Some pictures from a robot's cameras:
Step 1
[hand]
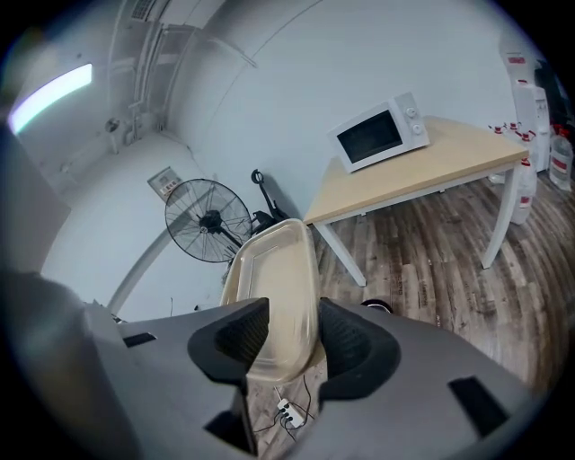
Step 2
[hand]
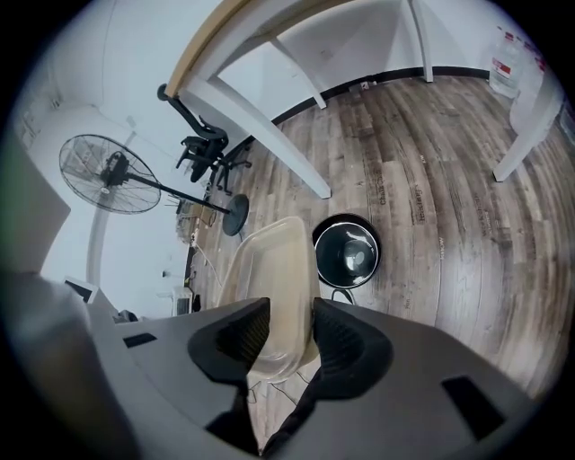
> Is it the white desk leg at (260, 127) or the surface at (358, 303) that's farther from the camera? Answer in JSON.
{"estimate": "surface at (358, 303)"}
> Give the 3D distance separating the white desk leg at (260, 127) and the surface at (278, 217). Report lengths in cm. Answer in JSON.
{"estimate_cm": 68}
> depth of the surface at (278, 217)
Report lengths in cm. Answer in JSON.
{"estimate_cm": 99}
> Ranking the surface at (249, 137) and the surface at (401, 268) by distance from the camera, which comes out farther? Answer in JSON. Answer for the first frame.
{"estimate": "surface at (249, 137)"}
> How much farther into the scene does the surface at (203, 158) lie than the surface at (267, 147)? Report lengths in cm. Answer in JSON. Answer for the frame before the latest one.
{"estimate_cm": 51}
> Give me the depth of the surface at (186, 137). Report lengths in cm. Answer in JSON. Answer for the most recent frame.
{"estimate_cm": 132}
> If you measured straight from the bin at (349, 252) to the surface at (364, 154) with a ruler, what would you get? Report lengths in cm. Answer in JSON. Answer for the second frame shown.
{"estimate_cm": 60}
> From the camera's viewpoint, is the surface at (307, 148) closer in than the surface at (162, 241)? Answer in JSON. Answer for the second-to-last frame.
{"estimate": true}
